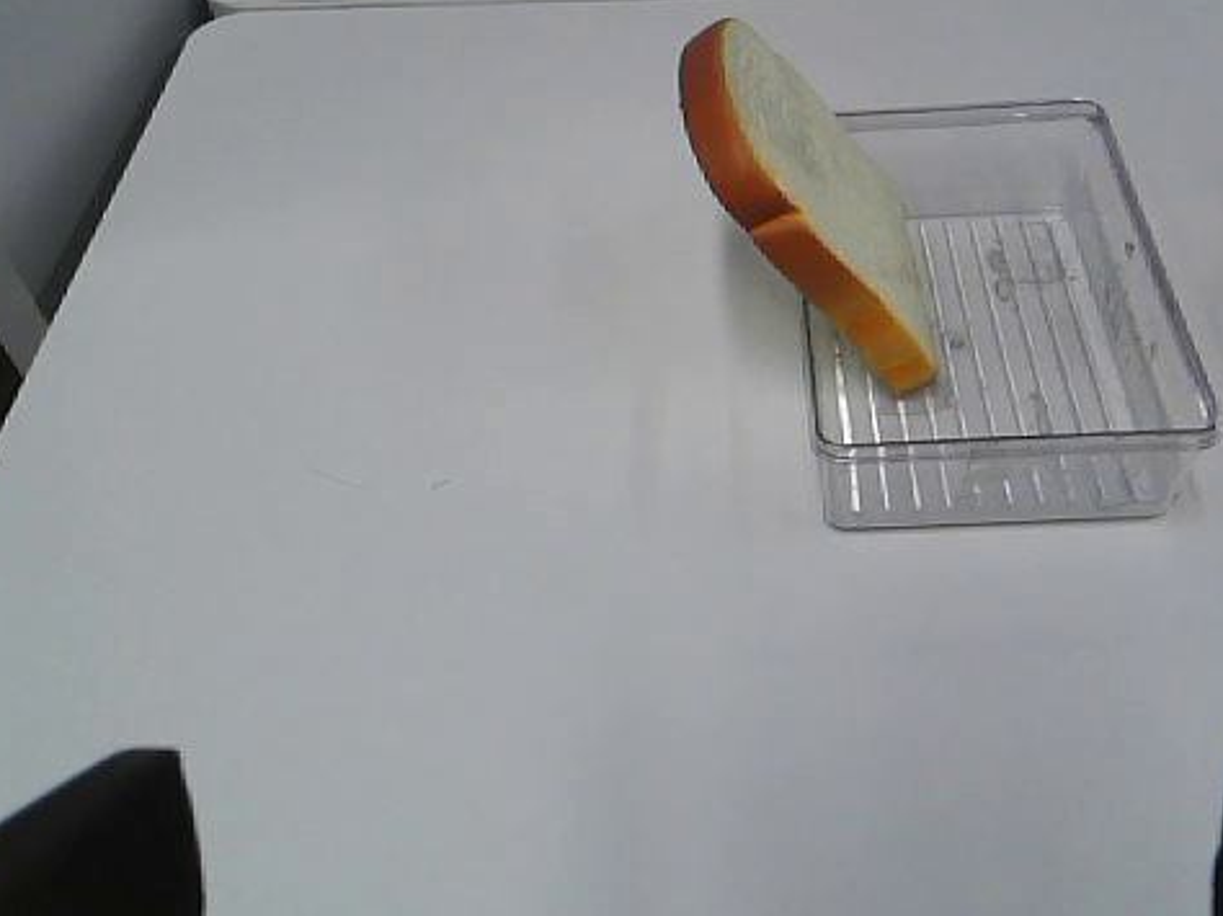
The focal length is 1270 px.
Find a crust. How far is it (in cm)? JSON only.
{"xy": [904, 359], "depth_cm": 47.7}
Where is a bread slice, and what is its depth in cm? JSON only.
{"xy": [777, 158], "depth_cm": 43.4}
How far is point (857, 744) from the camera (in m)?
0.398
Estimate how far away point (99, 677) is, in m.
0.425
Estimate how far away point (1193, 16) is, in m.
0.667
